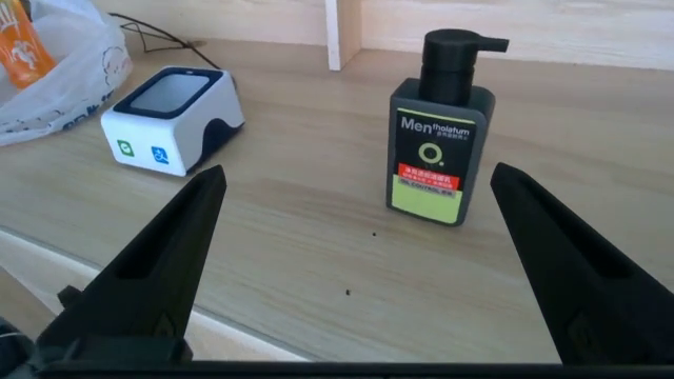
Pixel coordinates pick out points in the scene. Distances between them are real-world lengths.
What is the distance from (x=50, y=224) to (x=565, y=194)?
0.427m

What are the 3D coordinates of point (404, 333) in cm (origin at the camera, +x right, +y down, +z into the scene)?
(4.0, 8.3, 20.2)

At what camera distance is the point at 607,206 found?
273 mm

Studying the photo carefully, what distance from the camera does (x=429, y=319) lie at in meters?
0.207

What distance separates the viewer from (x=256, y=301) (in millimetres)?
220

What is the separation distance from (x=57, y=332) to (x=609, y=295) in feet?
0.356

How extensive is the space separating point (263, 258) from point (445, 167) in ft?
0.468

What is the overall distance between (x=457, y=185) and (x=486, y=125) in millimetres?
47

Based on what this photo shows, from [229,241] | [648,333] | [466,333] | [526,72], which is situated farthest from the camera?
[526,72]

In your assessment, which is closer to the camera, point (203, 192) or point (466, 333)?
point (203, 192)

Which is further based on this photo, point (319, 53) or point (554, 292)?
point (319, 53)

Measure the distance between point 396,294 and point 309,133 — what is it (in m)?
0.216

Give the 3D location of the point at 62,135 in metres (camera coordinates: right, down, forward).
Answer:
(-0.323, -0.067, 0.402)

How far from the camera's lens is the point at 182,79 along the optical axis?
347 mm

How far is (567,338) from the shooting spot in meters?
0.084

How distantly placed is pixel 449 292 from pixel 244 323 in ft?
0.423

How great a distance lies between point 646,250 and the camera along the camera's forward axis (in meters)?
0.240

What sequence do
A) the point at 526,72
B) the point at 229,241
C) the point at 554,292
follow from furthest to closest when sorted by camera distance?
the point at 526,72 > the point at 229,241 > the point at 554,292

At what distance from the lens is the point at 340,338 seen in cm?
20.1

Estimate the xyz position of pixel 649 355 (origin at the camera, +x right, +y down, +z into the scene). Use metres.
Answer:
(0.057, 0.030, 0.063)

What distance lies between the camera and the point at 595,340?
7.4cm

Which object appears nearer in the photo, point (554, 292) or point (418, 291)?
point (554, 292)

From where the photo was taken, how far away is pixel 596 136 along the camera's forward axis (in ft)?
1.135
